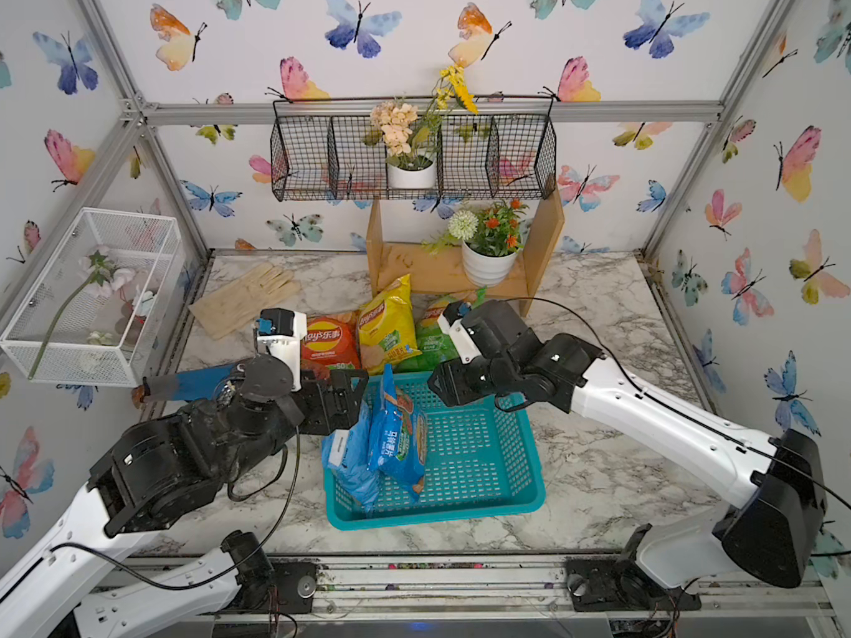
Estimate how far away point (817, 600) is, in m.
0.741
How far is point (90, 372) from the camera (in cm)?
67.2
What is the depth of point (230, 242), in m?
1.245
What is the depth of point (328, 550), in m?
0.793
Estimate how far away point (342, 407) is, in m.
0.527
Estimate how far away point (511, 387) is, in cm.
61.7
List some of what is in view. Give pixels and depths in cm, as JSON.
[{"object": "pink artificial flower stem", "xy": [103, 276], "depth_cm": 76.1}]
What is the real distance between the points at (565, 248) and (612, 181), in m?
0.207
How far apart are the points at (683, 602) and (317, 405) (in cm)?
68.0
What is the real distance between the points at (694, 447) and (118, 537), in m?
0.517
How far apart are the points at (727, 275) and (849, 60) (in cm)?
41.5
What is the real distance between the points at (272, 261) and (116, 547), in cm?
90.0
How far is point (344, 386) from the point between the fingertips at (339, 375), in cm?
9.7
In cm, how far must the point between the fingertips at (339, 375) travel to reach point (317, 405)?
10.8
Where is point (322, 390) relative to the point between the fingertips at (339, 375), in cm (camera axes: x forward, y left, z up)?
-11.0, 0.4, 0.2
